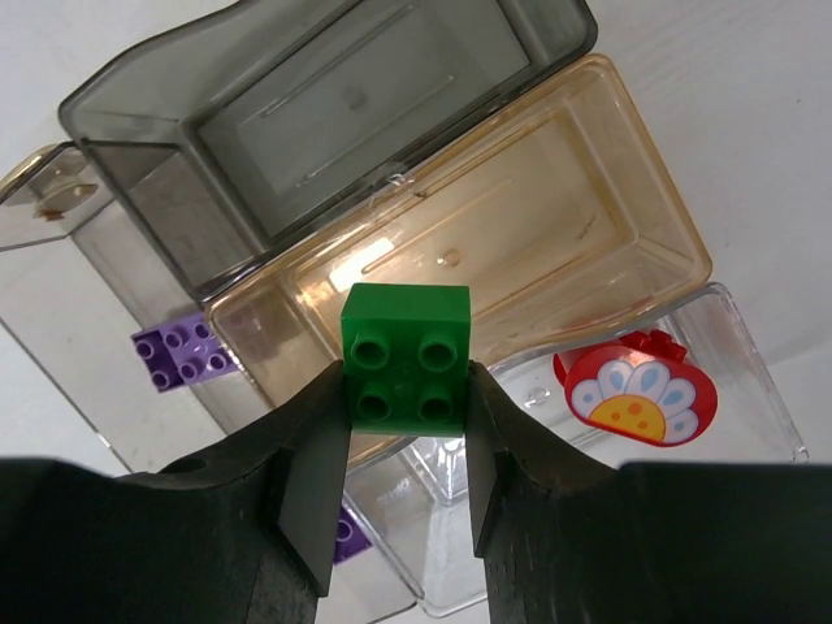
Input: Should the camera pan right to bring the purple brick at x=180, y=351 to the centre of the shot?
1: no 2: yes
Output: 1
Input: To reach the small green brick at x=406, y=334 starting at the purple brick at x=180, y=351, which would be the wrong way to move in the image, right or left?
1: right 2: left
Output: 2
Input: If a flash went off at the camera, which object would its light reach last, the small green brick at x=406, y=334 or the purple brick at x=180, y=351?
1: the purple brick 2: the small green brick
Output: 1
